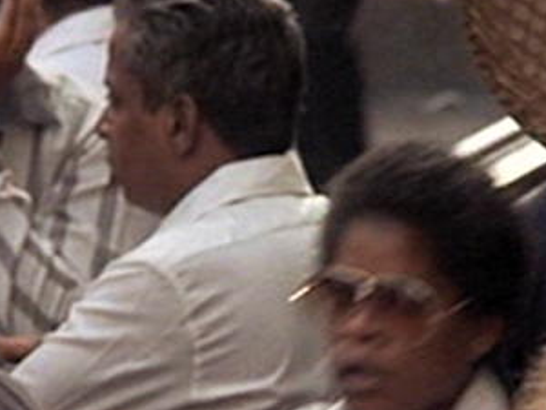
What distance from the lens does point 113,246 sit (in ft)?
42.6

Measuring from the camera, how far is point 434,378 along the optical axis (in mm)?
9530

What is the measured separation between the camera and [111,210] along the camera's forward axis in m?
13.1

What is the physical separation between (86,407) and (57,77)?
9.66 ft

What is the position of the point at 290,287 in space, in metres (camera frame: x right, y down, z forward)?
(0.02, 0.11, 10.86)

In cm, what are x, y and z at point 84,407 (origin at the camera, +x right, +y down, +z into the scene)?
(-26, 28, 1069)

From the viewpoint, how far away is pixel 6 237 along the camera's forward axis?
41.8ft

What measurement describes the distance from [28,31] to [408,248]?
3488mm

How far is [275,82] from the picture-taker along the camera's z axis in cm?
1128

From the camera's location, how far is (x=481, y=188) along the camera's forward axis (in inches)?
384

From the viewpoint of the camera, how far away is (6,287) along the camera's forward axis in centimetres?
1274

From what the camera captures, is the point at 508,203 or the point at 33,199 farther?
the point at 33,199

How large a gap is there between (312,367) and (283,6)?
0.72 m

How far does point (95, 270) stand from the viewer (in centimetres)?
1294

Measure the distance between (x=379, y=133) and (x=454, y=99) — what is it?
95 centimetres

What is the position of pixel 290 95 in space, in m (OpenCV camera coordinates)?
(0.02, -0.16, 11.34)

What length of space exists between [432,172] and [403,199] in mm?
74

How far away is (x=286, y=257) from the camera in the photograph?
1091 cm

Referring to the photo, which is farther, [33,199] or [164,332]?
[33,199]

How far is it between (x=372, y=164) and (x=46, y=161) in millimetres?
3623
